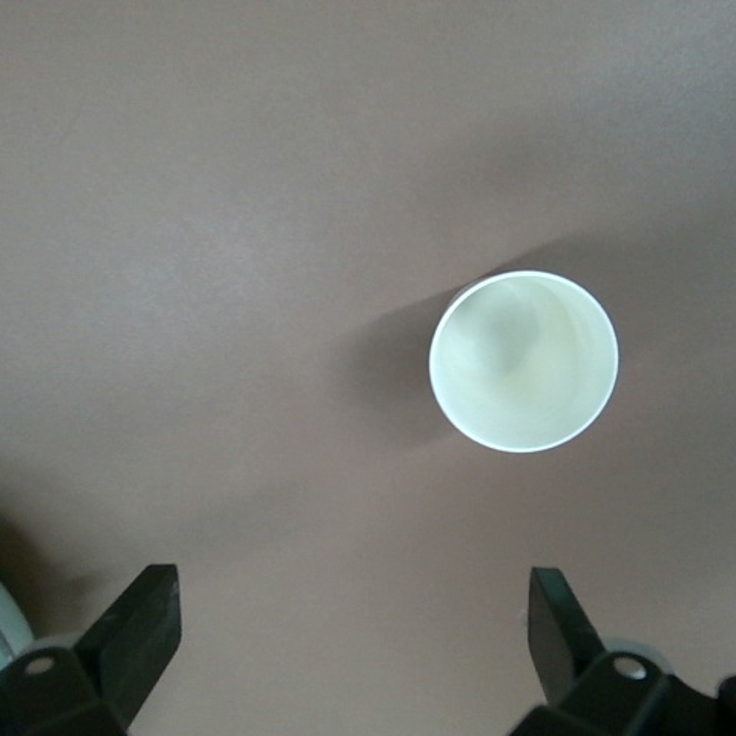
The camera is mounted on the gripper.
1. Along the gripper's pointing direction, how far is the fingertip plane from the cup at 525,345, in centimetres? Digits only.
16.9
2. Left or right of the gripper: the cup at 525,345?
right
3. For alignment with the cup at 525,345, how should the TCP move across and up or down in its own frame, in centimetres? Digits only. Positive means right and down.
[8.4, -6.4]
